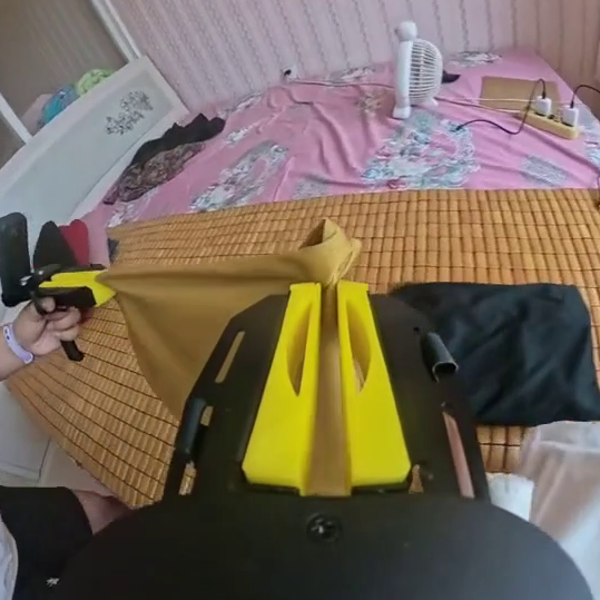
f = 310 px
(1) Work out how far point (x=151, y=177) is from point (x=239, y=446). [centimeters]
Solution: 138.3 cm
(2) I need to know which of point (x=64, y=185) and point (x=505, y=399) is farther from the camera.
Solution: point (x=64, y=185)
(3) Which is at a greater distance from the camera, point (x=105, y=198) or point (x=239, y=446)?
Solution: point (x=105, y=198)
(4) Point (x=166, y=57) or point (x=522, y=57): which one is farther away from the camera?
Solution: point (x=166, y=57)
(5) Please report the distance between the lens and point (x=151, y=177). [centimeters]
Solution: 117.9 cm
